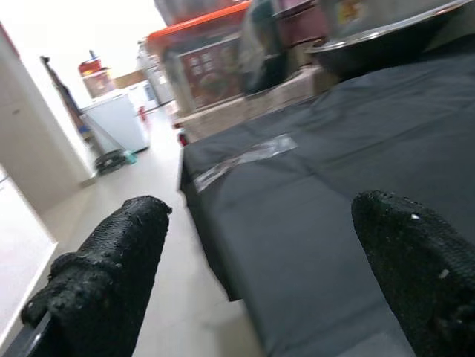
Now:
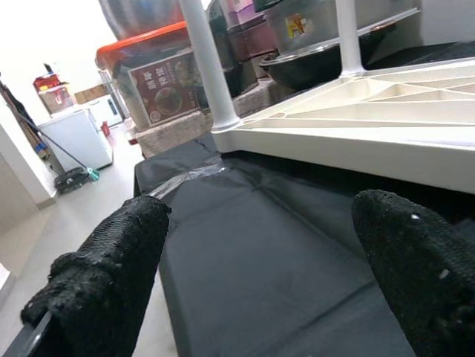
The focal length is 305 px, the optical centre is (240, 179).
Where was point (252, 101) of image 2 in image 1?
[296, 89]
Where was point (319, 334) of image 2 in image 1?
hidden
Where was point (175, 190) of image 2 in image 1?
[227, 172]
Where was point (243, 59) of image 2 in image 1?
[287, 45]
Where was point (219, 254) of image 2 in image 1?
[281, 234]
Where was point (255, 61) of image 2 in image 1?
[300, 48]
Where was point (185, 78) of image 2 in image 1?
[231, 64]
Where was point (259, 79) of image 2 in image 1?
[302, 67]
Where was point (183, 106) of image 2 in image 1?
[226, 92]
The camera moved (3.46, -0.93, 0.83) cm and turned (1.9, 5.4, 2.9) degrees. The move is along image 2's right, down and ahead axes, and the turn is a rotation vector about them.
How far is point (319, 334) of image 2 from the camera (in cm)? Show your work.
Same point in image 1: hidden, so can't triangulate
Estimated depth ≈ 18.3 cm
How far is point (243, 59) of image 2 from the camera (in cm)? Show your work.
Same point in image 1: (287, 45)
Lens distortion: small
Corrected for the turn = (287, 45) rotated by (-1.9, -5.4, -2.9) degrees = (251, 57)
Parallax in x = 251 - 243 = 8 px, too small to triangulate
Estimated depth ≈ 112.4 cm
